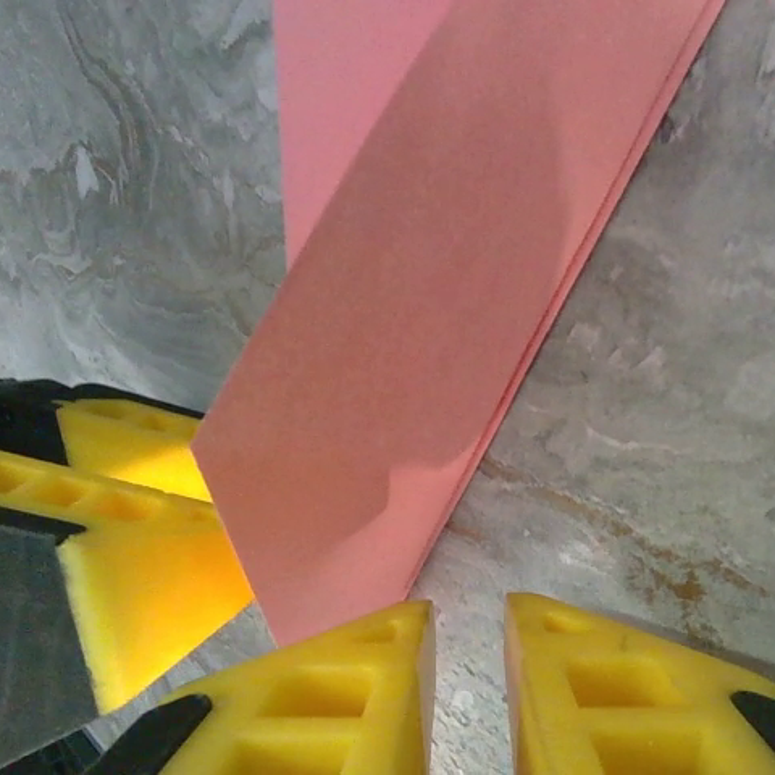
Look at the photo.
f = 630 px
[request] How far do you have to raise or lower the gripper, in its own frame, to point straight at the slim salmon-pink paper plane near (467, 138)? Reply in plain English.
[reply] The up/down move of the end effector in its own frame that lines it up with the slim salmon-pink paper plane near (467, 138) is 2.6in up.
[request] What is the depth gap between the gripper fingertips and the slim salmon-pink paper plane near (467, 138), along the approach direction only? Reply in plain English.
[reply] The forward distance from the fingertips along the tool axis to the slim salmon-pink paper plane near (467, 138) is 1.3in.
